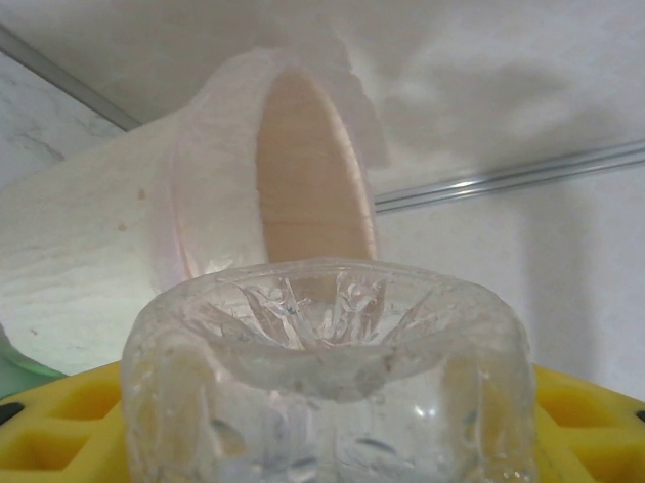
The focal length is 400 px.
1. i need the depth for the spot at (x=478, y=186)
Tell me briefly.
Somewhere near 780 mm.
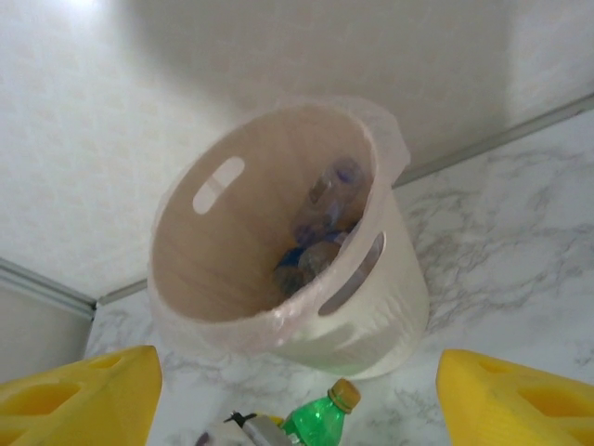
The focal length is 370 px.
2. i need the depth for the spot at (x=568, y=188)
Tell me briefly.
Somewhere near 514 mm.
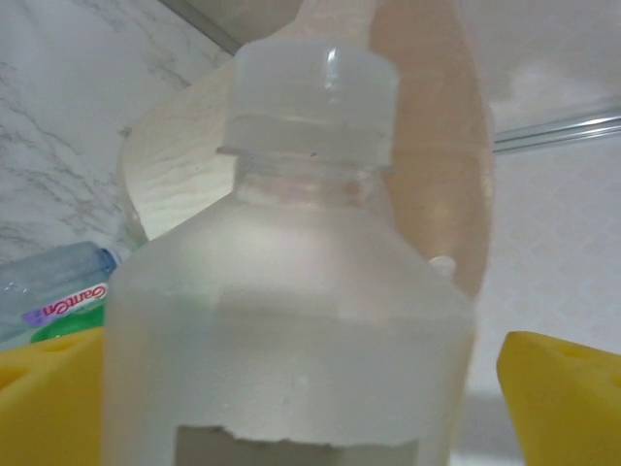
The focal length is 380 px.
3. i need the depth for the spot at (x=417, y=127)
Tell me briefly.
Somewhere near 413 mm.
